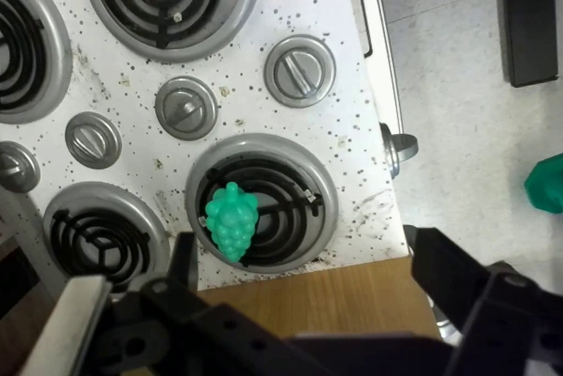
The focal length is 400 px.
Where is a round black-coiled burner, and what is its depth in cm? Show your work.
Location: (95, 229)
Opposite edges: (51, 227), (148, 265)
Apparent size = sqrt((148 - 51)^2 + (265 - 227)^2) = 104 px
Real size ≈ 10.5 cm
Depth = focal length * real size / apparent size = 400 * 10.5 / 104 = 40.4 cm
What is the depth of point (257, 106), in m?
0.323
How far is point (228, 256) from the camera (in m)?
0.342
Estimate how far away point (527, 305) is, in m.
0.103
